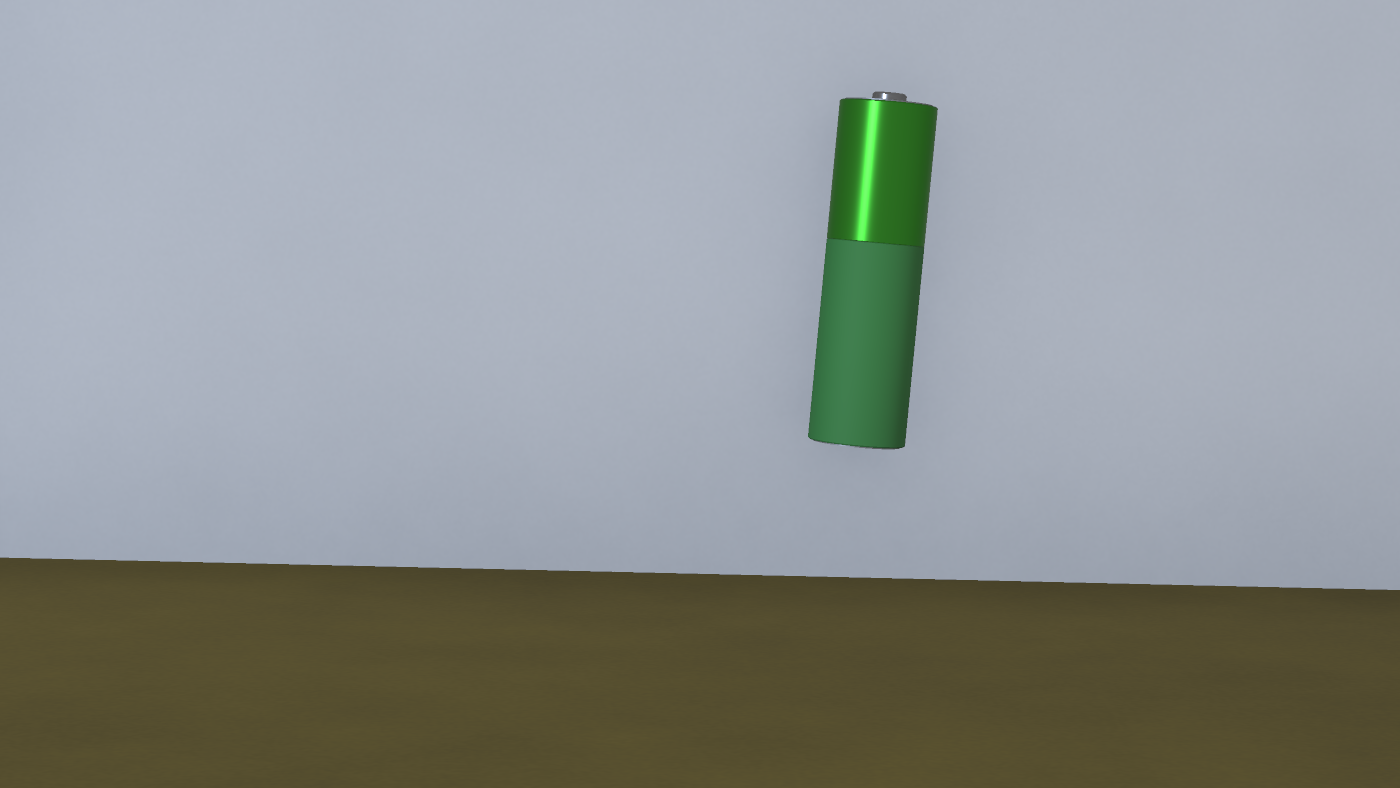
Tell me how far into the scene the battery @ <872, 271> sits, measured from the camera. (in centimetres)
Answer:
34.0
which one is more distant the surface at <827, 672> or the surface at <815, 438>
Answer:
surface at <815, 438>
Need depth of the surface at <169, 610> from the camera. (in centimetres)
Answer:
31.3
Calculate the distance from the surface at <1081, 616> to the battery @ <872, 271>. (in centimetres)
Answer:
5.7
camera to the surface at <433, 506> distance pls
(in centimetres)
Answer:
35.7
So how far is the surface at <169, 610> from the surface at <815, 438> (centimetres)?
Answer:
9.5
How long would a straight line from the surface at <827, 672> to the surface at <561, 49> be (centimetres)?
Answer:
11.6
